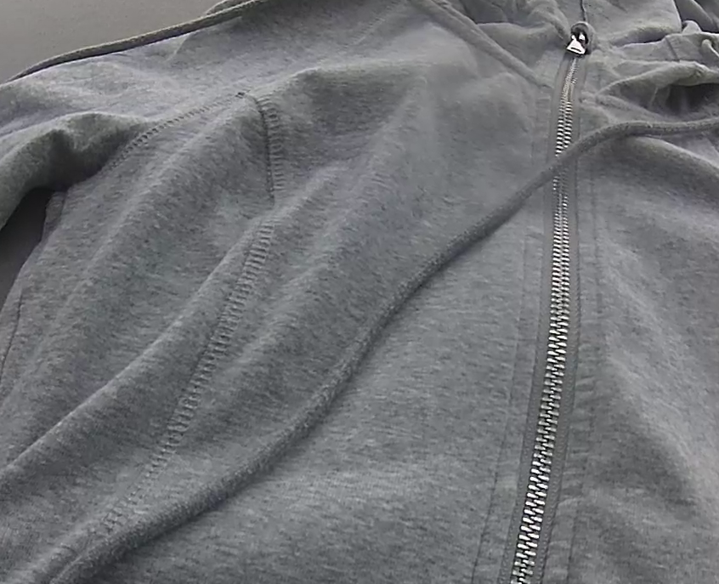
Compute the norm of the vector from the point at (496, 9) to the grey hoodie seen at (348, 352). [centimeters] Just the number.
23.0
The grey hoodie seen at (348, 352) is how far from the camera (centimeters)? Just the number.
17.7
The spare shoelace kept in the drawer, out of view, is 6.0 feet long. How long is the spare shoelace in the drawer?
The spare shoelace is 6.0 feet long.
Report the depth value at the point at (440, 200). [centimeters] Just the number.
21.4
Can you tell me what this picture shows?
A grey garment with a metal zip and long drawstrings lies loosely spread out on a plain grey surface.
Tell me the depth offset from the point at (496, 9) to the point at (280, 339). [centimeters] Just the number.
-13.9
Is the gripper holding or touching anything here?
No gripper is visible.
